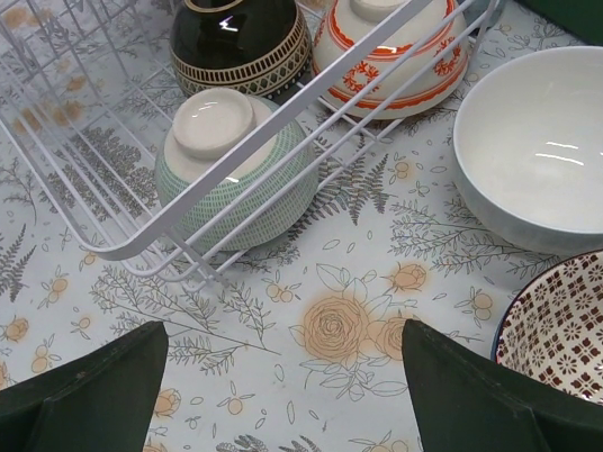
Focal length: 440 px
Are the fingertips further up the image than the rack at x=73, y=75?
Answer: No
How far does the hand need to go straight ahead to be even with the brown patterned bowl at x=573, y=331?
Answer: ~36 mm
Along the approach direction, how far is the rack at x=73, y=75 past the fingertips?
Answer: ~351 mm
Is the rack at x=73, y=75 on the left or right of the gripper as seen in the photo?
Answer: Left
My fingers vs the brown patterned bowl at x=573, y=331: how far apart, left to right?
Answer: 141 mm to the right
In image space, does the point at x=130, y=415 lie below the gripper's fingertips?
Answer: Yes
